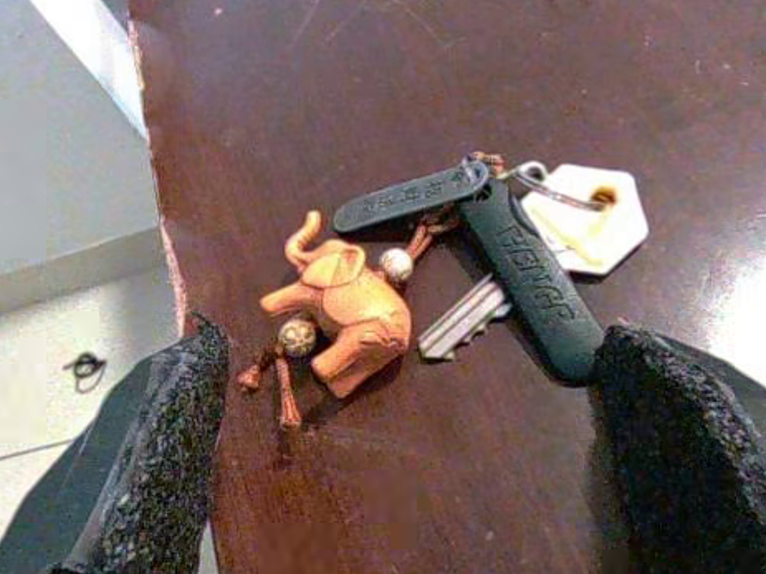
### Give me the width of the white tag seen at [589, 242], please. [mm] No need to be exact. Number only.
20

